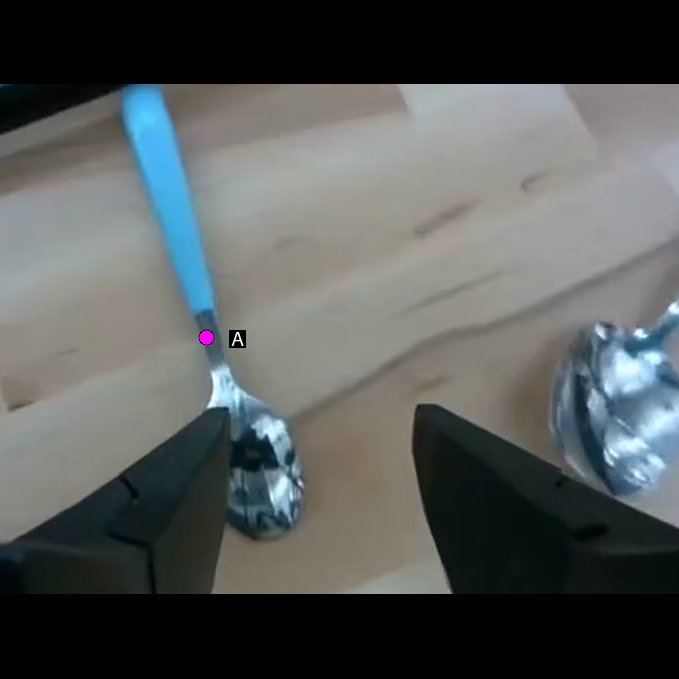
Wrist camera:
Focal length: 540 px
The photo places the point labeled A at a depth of 0.171 metres.
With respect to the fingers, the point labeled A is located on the left.
